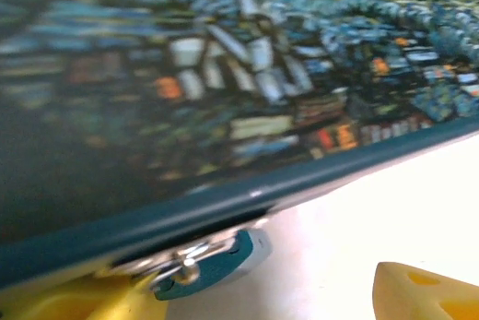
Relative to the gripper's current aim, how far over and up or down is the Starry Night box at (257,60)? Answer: Slide 0.2 centimetres left and 6.0 centimetres up.
